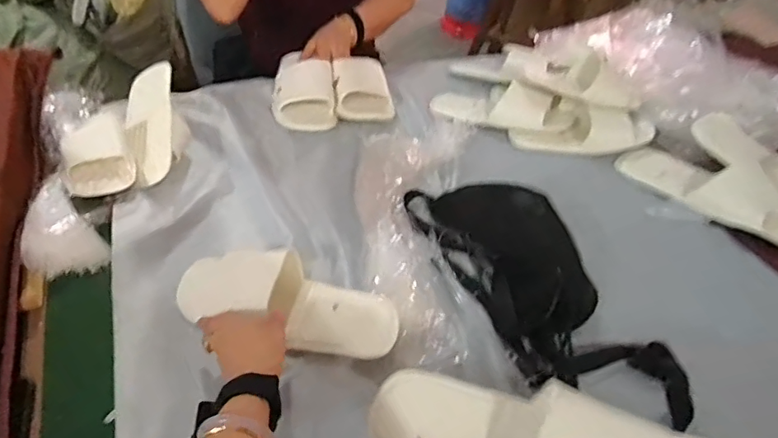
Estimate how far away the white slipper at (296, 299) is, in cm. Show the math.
Edge pixels: (184, 272), (400, 332)
Real size across the view ≈ 26.6 cm
Size in the image = √((400 - 184)² + (332 - 272)²) = 224 px
Focal length ≈ 530 px
Distance from the camera = focal length · real size / size in the image = 530 · 26.6 / 224 = 62.9 cm
